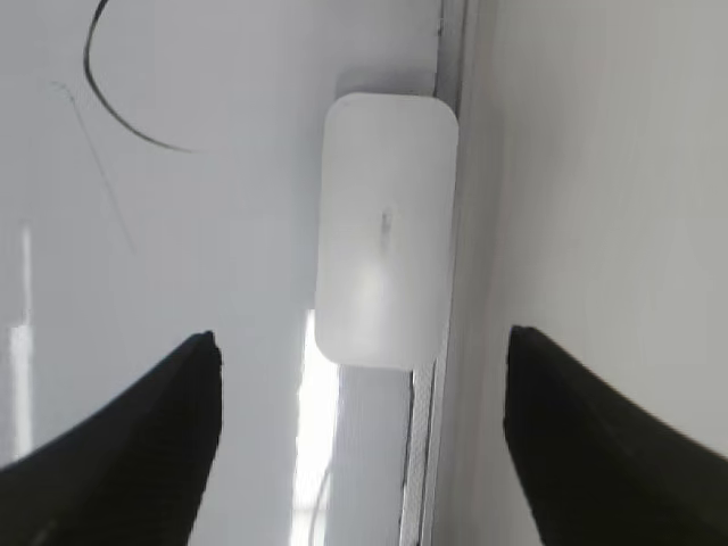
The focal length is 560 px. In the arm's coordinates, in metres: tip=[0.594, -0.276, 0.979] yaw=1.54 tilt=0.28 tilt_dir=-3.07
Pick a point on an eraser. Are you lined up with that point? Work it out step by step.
Eraser: at (387, 229)
Where the gripper would land: (365, 258)
Gap right in the picture ~ 0.011 m
Gap up in the picture ~ 0.014 m
Picture right, in the arm's axes = (cos(yaw), sin(yaw)) = (cos(1.54), sin(1.54)) = (0.031, 1.000)
Picture up, in the arm's axes = (-sin(yaw), cos(yaw)) = (-1.000, 0.031)
Move = gap right * picture right + gap up * picture up = 0.011 * (0.031, 1.000) + 0.014 * (-1.000, 0.031) = (-0.014, 0.011) m
Goal = tip + move = (0.594, -0.276) + (-0.014, 0.011) = (0.580, -0.265) m
Length of the move = sqrt((-0.014)**2 + 0.011**2) = 0.018 m
Lined up (within 0.02 m)? 0.018 < 0.02, so yes
